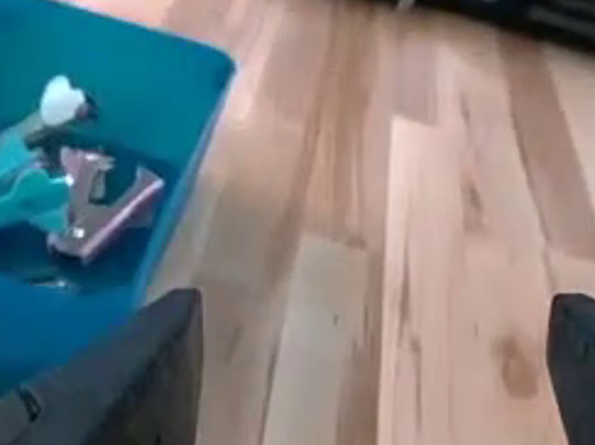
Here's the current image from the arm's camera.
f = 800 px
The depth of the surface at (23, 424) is 7 cm.
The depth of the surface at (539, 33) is 69 cm.
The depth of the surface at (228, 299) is 35 cm.
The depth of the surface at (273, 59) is 54 cm.
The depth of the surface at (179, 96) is 40 cm.
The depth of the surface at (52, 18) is 38 cm.
